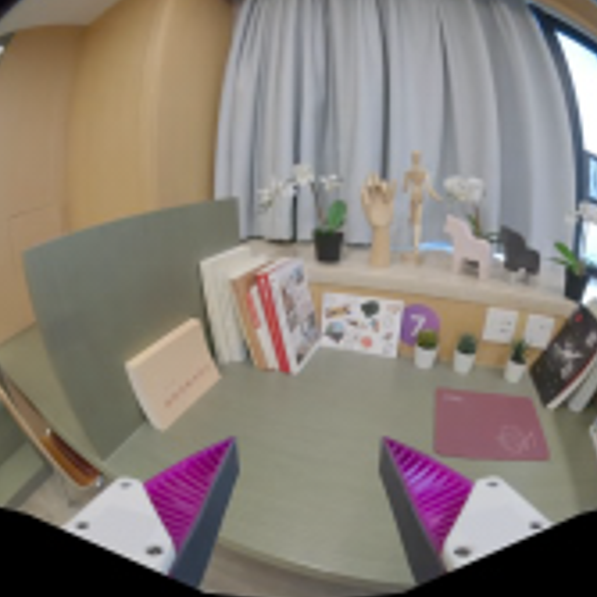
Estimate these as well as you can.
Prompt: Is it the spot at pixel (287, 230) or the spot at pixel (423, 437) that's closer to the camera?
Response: The spot at pixel (423, 437) is the nearer one.

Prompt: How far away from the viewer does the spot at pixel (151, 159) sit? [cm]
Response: Close to 86.7 centimetres.

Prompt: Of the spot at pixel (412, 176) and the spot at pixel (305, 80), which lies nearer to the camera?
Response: Pretty sure it's the spot at pixel (412, 176).

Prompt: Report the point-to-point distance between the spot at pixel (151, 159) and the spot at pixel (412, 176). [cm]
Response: My estimate is 80.8 centimetres.

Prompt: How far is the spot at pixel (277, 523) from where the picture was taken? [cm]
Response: Close to 36.8 centimetres.

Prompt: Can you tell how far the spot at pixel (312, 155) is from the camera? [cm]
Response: Estimated at 102.1 centimetres.

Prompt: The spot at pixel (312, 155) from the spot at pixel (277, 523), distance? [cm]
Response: That's roughly 106.0 centimetres.

